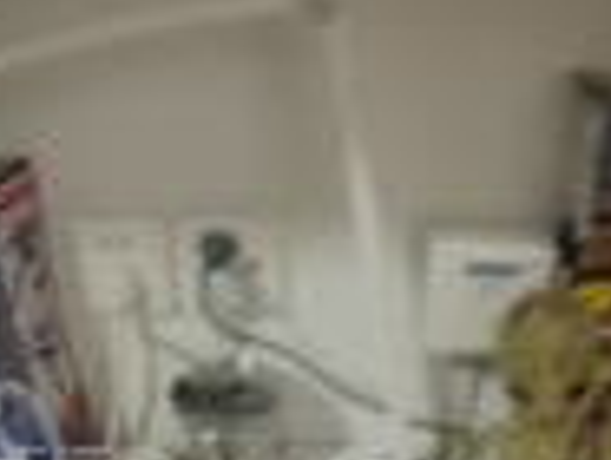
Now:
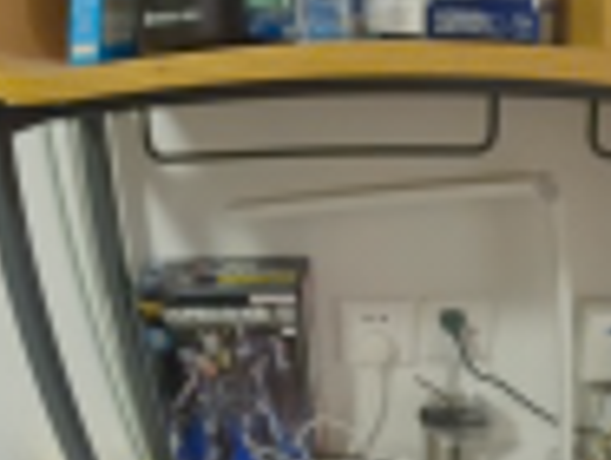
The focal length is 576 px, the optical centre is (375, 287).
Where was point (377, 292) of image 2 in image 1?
[115, 205]
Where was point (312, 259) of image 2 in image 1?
[32, 160]
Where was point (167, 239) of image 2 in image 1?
out of view
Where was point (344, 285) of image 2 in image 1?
[73, 196]
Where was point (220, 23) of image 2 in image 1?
out of view
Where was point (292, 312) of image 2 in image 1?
out of view
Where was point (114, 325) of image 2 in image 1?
out of view
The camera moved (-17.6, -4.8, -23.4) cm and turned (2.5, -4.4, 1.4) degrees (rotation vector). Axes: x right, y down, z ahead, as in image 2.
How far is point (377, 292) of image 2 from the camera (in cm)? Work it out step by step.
In image 1: (115, 205)
Lens distortion: too large to triangulate
Depth ≈ 67.1 cm
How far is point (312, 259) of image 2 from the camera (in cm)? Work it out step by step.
In image 1: (32, 160)
Lens distortion: too large to triangulate
Depth ≈ 65.6 cm
